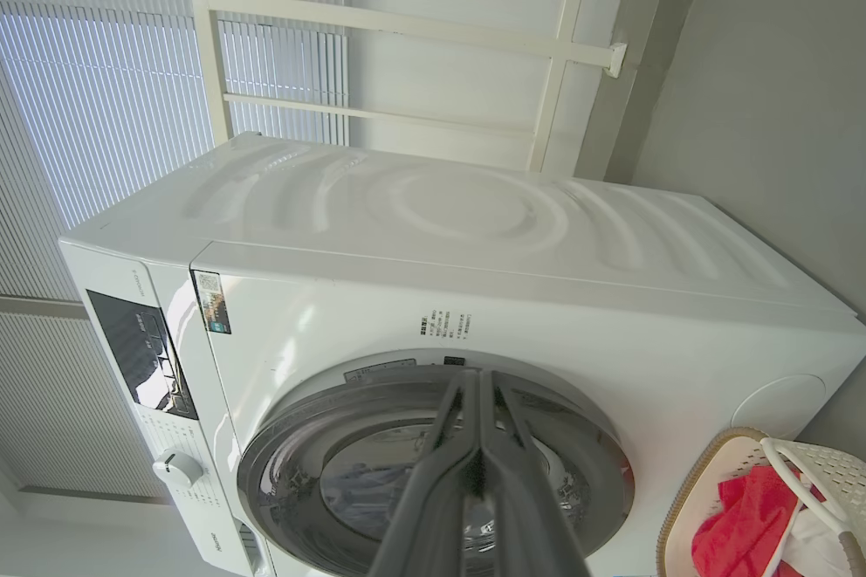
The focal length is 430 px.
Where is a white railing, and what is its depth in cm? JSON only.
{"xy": [557, 46], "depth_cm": 102.1}
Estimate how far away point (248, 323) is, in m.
0.413
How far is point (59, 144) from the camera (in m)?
1.234
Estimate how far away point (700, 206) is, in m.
0.695
